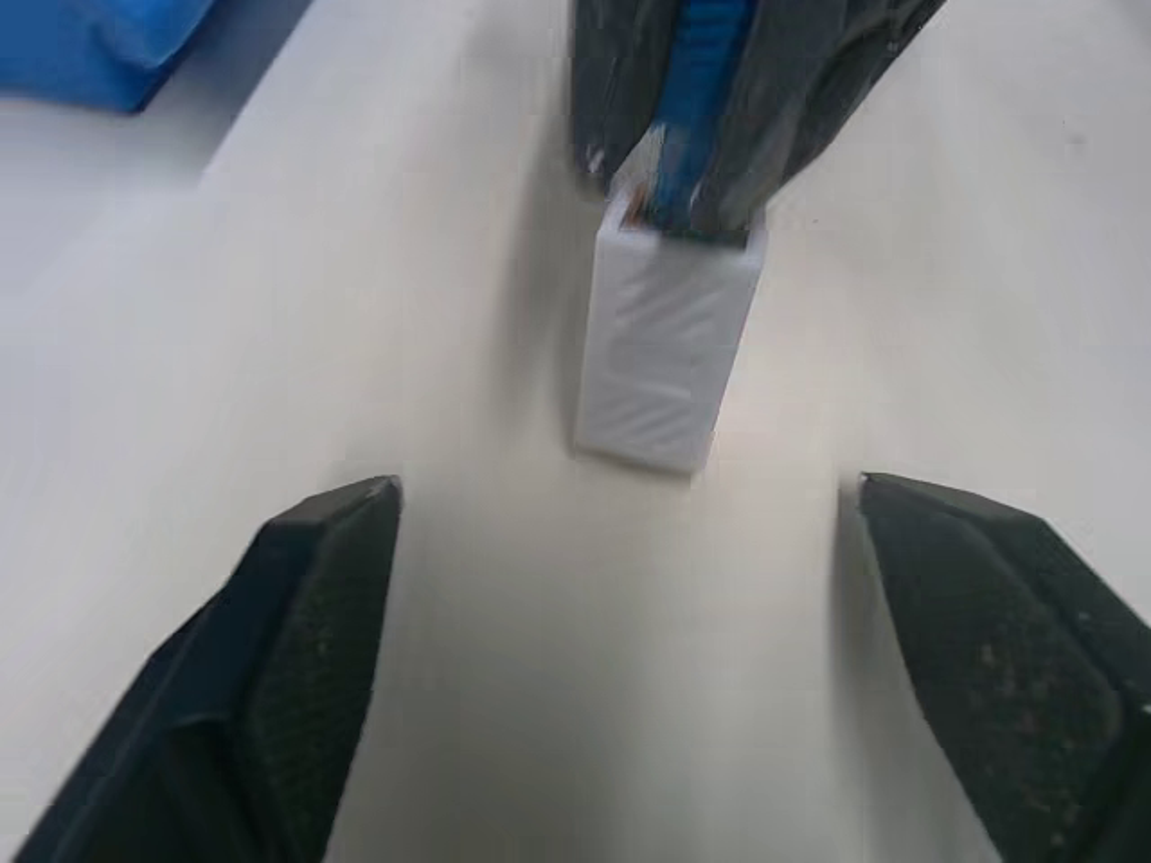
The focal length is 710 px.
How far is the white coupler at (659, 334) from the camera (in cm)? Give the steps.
Actual size: about 2.0 cm
Opposite edges: (586, 323), (737, 346)
Apparent size = sqrt((737 - 586)^2 + (346 - 323)^2) = 153 px
Depth = focal length * actual size / apparent size = 710 * 2.0 / 153 = 9.3 cm
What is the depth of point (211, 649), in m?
0.06
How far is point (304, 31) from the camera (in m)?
0.17
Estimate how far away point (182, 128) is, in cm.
15.2
